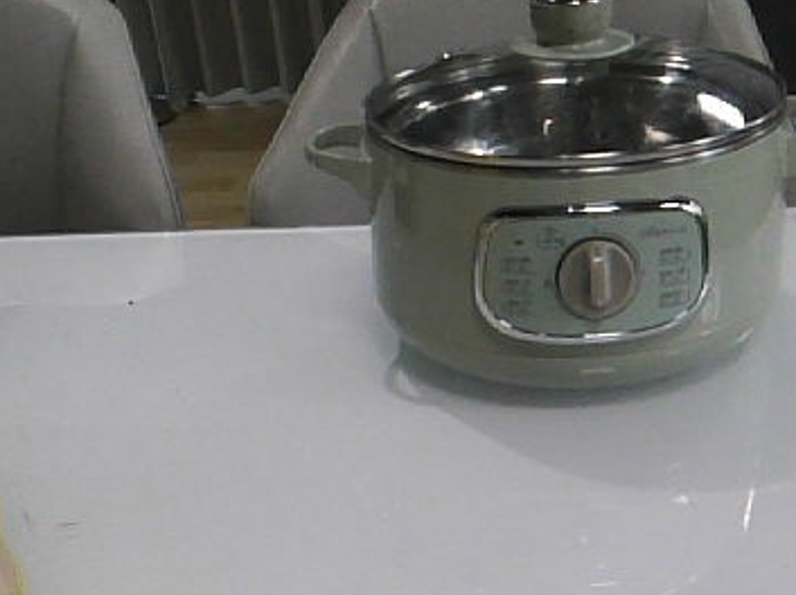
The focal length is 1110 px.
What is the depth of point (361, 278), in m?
0.77
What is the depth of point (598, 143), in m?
0.56
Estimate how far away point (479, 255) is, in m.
0.56
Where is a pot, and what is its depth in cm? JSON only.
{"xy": [573, 185], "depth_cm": 53.5}
